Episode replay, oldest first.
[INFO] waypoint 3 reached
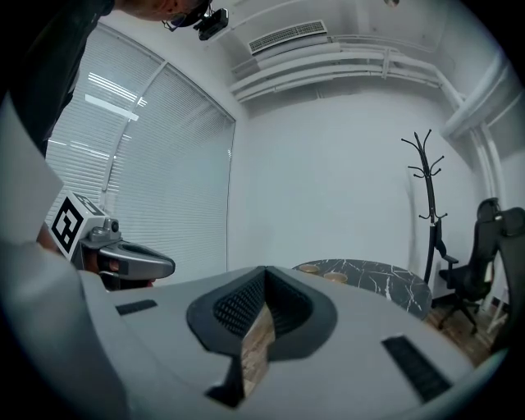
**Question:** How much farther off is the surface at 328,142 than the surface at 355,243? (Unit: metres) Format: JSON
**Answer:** {"estimate_m": 0.20}

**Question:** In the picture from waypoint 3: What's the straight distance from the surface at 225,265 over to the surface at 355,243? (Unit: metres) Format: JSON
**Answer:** {"estimate_m": 1.39}

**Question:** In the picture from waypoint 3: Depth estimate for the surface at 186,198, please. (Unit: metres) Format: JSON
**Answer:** {"estimate_m": 0.99}

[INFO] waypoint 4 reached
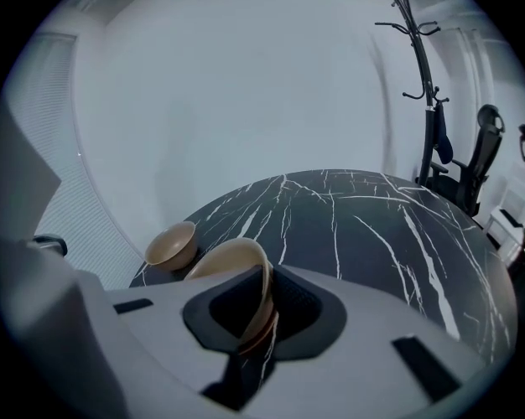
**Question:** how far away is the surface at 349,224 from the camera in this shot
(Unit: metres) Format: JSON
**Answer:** {"estimate_m": 0.20}

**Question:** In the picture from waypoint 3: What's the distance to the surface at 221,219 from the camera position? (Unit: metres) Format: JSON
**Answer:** {"estimate_m": 1.30}

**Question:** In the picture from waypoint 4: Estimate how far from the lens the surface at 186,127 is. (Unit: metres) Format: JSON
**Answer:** {"estimate_m": 0.57}

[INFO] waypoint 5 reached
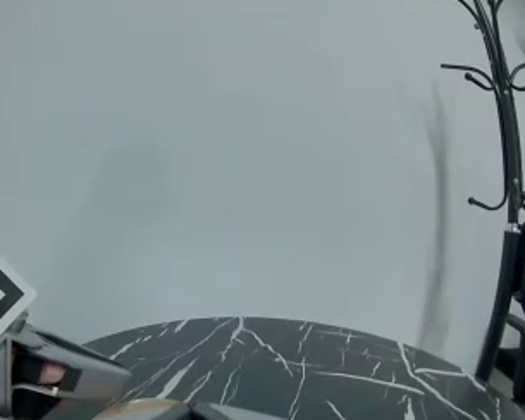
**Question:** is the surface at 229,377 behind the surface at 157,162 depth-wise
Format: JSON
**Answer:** {"estimate": false}

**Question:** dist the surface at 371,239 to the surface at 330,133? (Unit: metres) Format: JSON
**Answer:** {"estimate_m": 0.38}

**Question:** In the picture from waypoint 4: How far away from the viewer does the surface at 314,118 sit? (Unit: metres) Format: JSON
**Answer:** {"estimate_m": 0.55}

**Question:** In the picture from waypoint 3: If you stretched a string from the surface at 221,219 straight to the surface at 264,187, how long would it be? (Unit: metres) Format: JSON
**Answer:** {"estimate_m": 0.63}

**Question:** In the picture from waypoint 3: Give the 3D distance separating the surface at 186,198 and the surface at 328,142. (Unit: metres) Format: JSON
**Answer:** {"estimate_m": 1.58}

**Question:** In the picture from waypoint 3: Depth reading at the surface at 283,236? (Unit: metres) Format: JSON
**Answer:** {"estimate_m": 1.35}

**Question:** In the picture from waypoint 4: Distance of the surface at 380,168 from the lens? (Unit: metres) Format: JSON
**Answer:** {"estimate_m": 0.65}

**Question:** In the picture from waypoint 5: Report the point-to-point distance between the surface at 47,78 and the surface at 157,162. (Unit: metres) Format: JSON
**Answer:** {"estimate_m": 0.58}

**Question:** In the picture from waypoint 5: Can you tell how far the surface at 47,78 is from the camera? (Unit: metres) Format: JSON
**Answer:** {"estimate_m": 0.76}

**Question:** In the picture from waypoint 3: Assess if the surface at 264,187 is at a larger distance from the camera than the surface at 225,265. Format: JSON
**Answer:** {"estimate": true}

